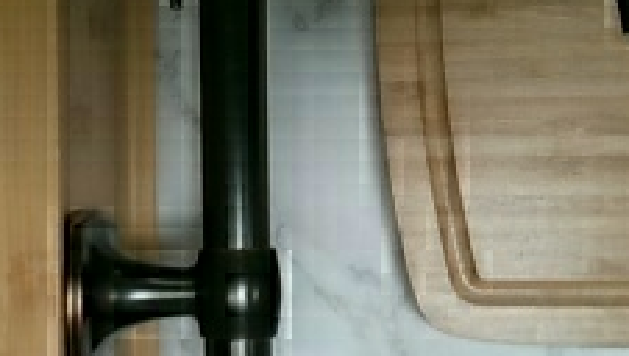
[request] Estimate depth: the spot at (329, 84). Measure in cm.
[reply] Roughly 35.6 centimetres
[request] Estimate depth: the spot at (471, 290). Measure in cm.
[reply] Roughly 33.6 centimetres
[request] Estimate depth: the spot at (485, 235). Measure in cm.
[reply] Roughly 33.6 centimetres
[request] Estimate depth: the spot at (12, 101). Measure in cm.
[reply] Roughly 22.6 centimetres
